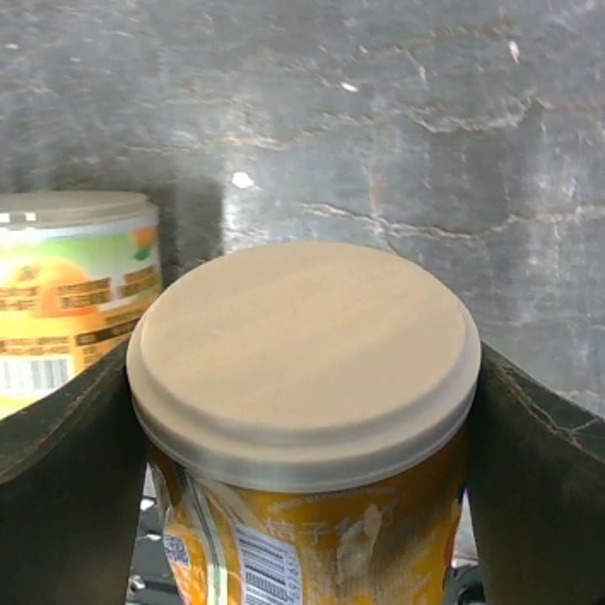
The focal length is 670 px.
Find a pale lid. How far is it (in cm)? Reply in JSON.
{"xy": [305, 364], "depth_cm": 11.0}
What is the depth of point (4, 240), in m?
0.21
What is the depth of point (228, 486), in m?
0.10
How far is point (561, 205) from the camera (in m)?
0.24
